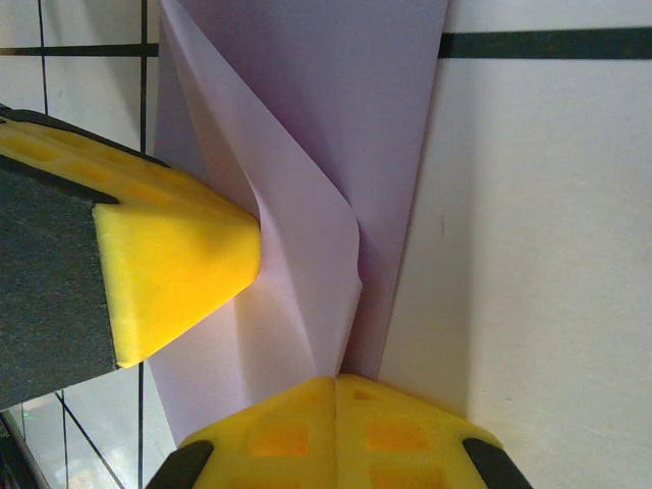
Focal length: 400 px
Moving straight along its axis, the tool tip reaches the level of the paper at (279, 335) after 16 mm.
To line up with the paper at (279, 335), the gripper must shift left.
